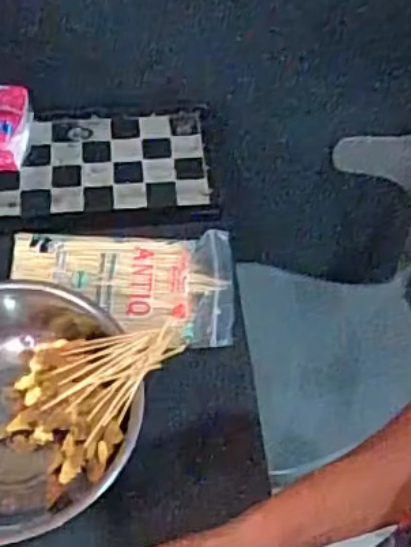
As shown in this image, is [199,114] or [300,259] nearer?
[199,114]

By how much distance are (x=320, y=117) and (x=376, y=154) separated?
0.416 feet

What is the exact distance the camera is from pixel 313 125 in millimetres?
1114

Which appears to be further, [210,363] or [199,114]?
[199,114]

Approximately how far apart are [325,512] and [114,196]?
56.9 cm

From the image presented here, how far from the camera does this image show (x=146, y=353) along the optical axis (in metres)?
0.74

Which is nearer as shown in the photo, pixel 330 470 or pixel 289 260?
pixel 330 470

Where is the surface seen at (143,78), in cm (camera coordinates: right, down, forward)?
(-8.0, -25.0, 99.2)

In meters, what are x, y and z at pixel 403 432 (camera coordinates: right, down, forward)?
(0.131, 0.106, 0.505)

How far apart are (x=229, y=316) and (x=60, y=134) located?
346mm

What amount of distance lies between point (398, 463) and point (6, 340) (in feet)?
1.63

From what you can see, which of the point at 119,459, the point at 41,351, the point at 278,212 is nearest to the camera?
the point at 119,459

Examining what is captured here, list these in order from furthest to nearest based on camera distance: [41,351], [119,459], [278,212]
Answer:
[278,212] → [41,351] → [119,459]

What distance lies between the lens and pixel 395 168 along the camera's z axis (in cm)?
120.4

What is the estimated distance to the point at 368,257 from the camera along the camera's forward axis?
1323mm

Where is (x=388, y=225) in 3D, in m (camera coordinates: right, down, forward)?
(0.303, -0.079, 1.284)

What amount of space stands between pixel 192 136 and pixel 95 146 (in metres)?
0.13

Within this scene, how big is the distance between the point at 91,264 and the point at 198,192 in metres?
0.17

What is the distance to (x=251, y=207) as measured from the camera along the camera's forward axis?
3.965 feet

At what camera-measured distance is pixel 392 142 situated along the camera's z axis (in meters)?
1.16

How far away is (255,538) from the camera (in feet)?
1.56

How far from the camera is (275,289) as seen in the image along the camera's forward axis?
1318mm

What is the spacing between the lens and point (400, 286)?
1.35 m
